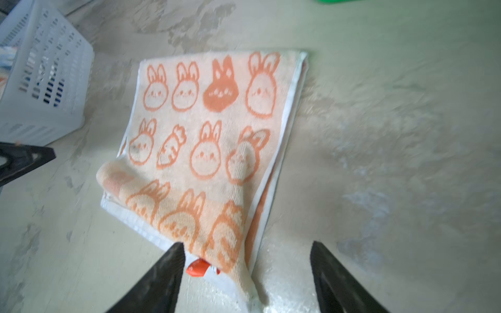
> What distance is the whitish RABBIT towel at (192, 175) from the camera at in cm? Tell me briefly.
It's about 21 cm away.
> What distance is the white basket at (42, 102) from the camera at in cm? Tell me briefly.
It's about 29 cm away.
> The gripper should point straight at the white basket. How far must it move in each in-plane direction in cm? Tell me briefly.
About 33 cm left and 3 cm up.
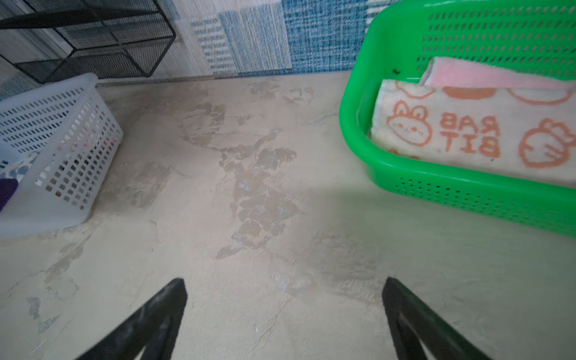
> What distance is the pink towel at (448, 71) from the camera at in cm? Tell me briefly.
It's about 27 cm away.
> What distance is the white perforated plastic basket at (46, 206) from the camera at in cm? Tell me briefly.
It's about 27 cm away.
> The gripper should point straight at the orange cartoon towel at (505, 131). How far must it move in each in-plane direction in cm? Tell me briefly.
About 23 cm right and 3 cm up.
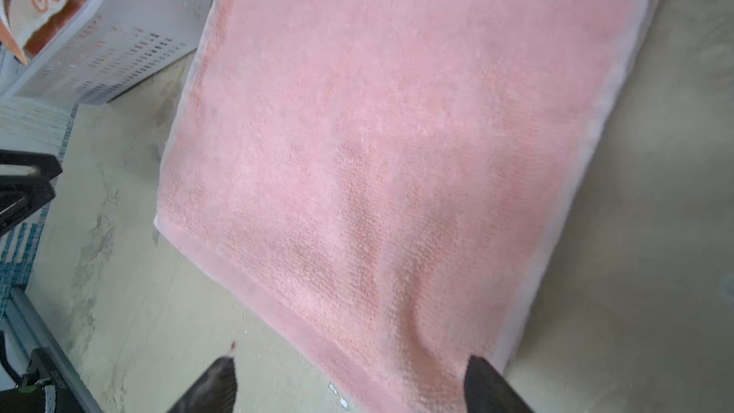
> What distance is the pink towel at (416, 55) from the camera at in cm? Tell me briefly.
It's about 19 cm away.
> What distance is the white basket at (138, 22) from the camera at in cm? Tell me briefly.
It's about 30 cm away.
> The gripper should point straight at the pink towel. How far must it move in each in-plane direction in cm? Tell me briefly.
About 4 cm right and 7 cm up.
